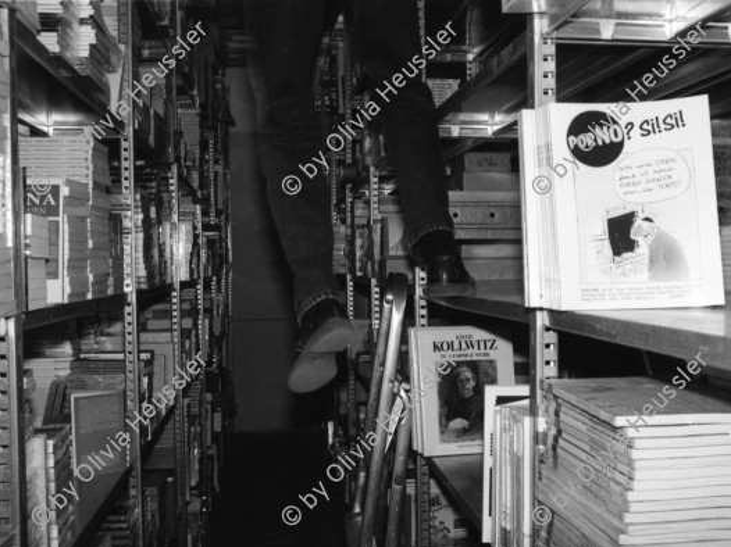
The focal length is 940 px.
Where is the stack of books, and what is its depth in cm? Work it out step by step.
Location: (74, 211)
Edges: (63, 136), (86, 297)
Apparent size = sqrt((86 - 63)^2 + (297 - 136)^2) = 163 px
Physical size ≈ 27.0 cm
Distance from the camera = focal length * physical size / apparent size = 940 * 27.0 / 163 = 155.7 cm
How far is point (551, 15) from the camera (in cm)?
112.6
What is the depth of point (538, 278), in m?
1.113
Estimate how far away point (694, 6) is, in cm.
114.3
